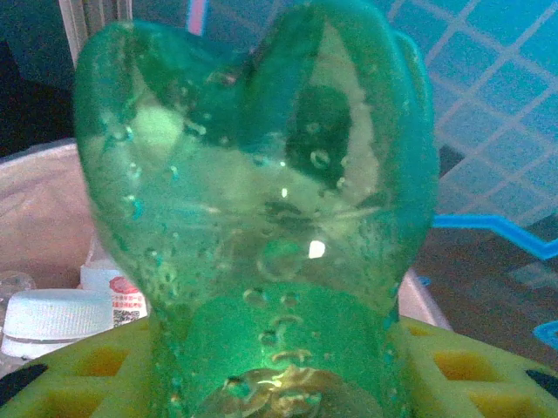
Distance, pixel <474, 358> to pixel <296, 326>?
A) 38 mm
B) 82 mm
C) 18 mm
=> A)
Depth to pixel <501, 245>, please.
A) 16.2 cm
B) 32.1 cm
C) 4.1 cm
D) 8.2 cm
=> B)
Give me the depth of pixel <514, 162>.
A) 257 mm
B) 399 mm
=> A)
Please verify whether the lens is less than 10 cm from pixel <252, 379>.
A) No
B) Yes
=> B)
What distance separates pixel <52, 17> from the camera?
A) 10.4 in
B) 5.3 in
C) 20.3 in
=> A)
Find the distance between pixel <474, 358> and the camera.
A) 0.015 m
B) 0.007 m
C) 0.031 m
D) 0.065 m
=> D)
